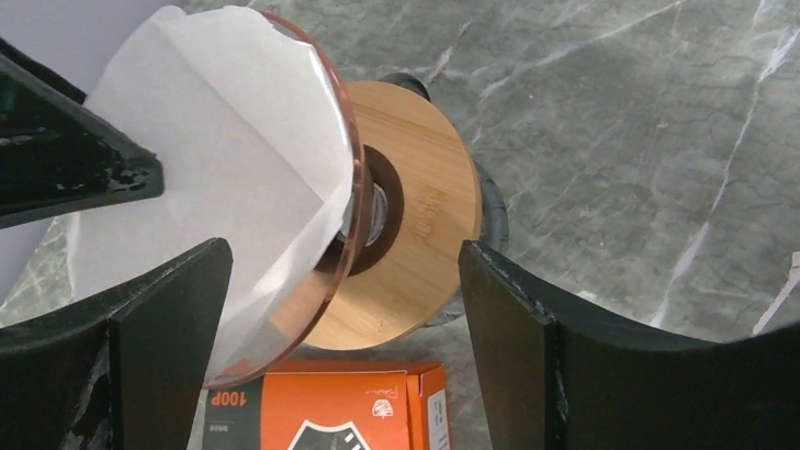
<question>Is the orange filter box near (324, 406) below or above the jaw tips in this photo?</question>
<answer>below</answer>
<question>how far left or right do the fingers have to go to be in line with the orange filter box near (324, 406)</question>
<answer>left by 1.4 cm</answer>
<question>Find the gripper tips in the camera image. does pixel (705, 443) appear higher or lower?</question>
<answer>lower</answer>
